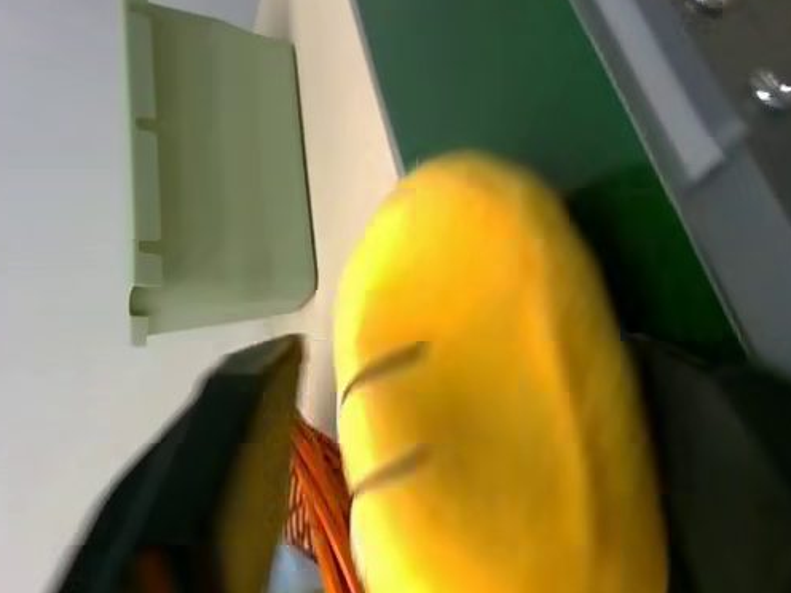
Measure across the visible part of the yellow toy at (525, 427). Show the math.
Actual span ≈ 5.1 cm
Edges: (343, 453), (642, 411)
Apparent span = sqrt((642 - 343)^2 + (453 - 411)^2) = 302 px
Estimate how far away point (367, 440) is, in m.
0.109
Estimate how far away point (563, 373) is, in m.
0.092
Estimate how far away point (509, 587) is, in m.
0.090
